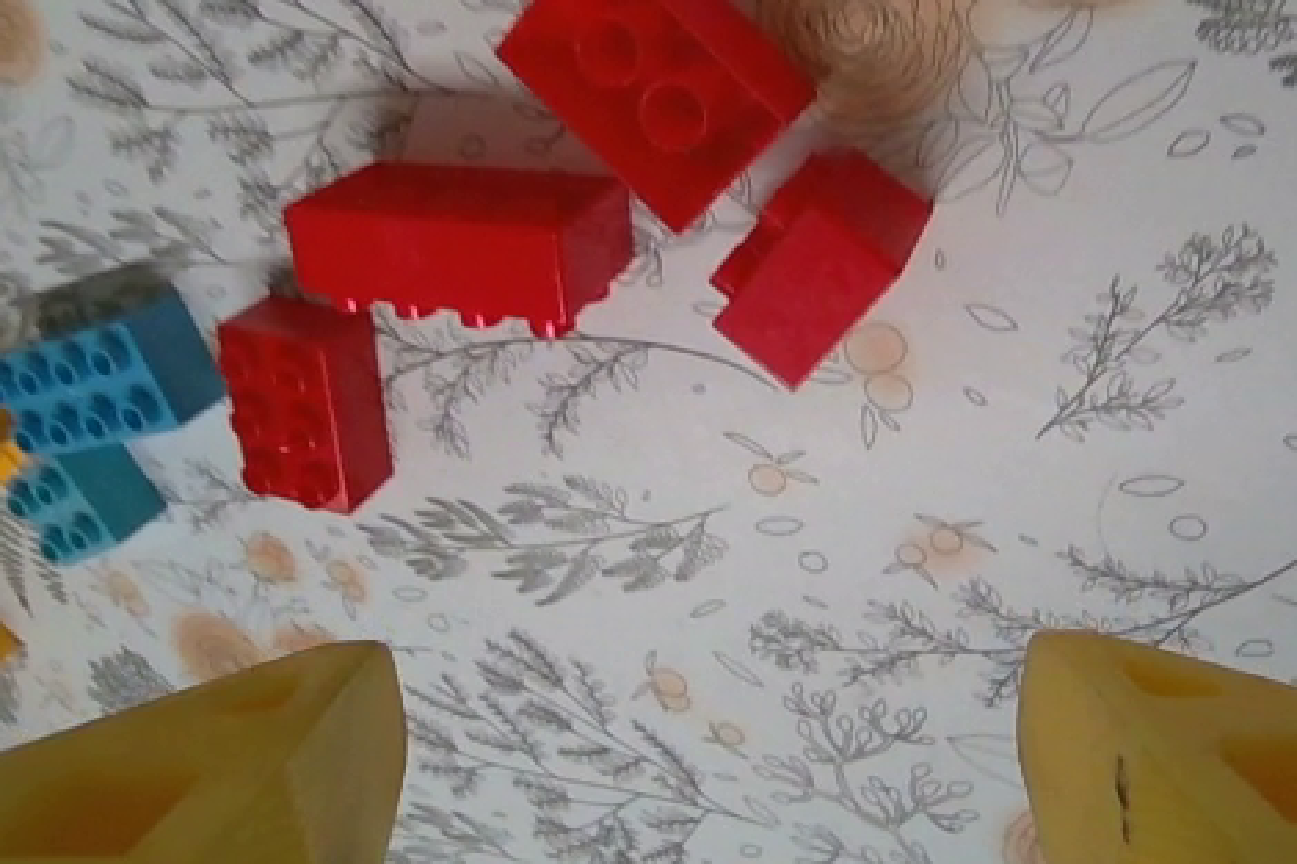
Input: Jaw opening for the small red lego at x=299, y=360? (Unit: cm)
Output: Something like 3.7cm.
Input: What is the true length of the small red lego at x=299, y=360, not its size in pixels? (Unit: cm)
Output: Maybe 5.2cm.
